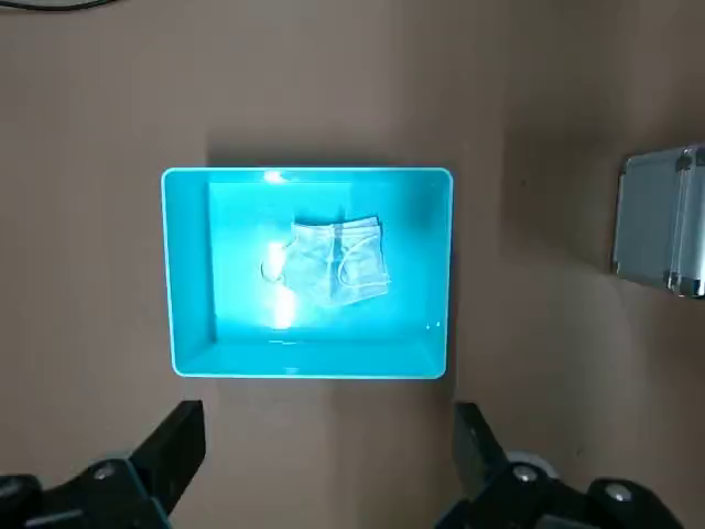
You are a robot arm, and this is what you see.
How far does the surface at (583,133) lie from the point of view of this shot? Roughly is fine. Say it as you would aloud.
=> Fifty-five centimetres
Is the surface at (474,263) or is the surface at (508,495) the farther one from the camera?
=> The surface at (474,263)
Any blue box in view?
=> Yep
